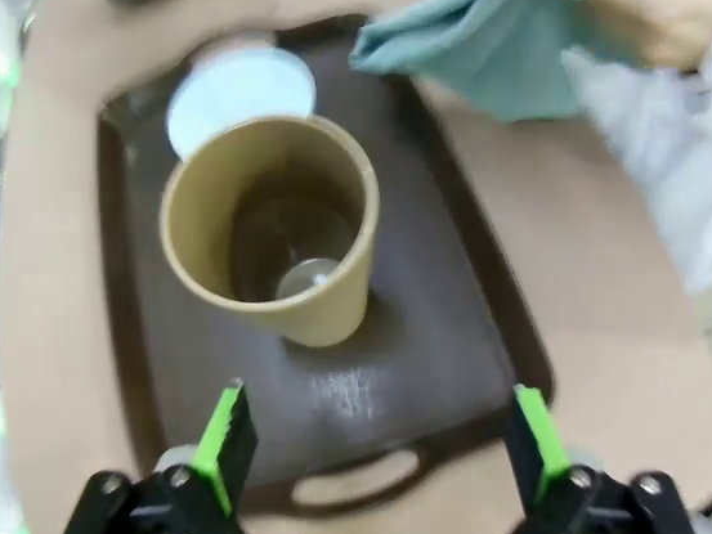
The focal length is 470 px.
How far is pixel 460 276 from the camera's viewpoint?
0.325m

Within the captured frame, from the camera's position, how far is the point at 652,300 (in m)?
0.310

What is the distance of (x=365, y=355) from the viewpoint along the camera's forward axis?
0.312 metres

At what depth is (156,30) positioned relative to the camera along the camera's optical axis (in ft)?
1.469

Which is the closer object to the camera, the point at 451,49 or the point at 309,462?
the point at 451,49

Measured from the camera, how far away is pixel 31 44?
48.2cm

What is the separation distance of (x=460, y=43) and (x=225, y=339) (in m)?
0.252

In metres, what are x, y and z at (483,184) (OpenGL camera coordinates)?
(0.099, 0.064, -0.350)

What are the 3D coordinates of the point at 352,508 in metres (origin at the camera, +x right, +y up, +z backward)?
(-0.003, -0.147, -0.258)

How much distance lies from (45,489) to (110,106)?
1.149 ft

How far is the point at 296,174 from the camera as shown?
23.1cm

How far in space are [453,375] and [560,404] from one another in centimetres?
7.9

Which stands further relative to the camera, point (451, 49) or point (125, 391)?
point (125, 391)

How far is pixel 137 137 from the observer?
15.37 inches

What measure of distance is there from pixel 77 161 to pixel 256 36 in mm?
216

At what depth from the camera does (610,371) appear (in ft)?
0.968
